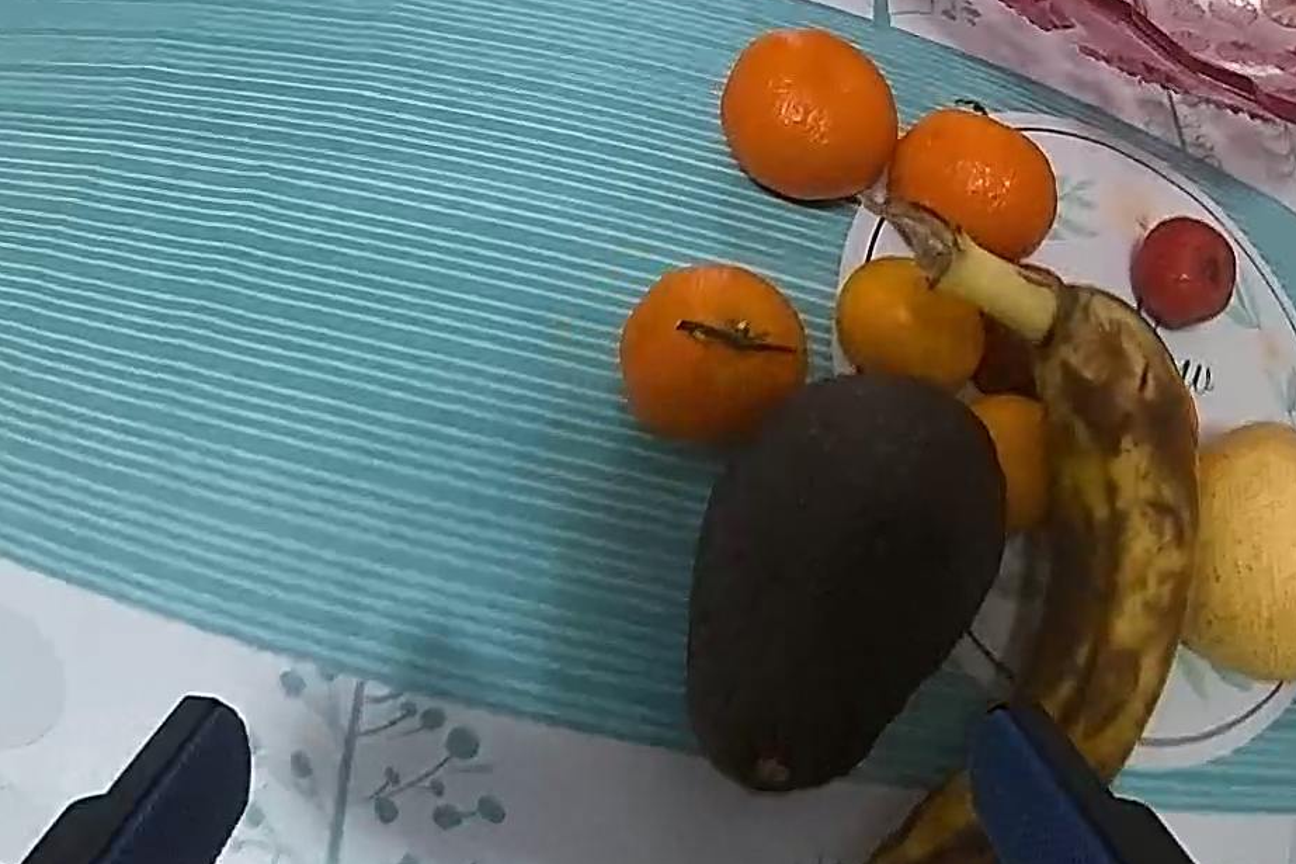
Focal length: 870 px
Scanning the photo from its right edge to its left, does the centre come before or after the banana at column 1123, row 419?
After

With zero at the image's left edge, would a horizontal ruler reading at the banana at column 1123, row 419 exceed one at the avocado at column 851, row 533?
Yes

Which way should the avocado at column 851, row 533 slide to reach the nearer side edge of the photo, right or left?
Right

